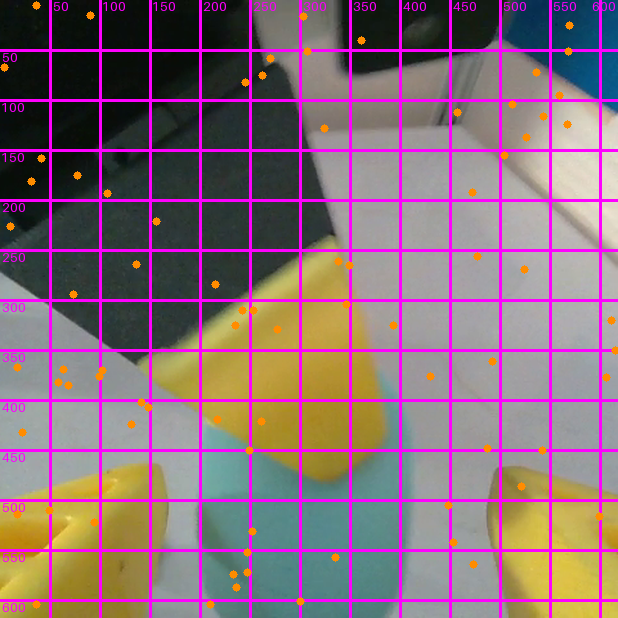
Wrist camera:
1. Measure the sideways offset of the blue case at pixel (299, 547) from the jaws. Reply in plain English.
The left/right gap between the gripper fingers and the blue case at pixel (299, 547) measures 0.5 cm left.
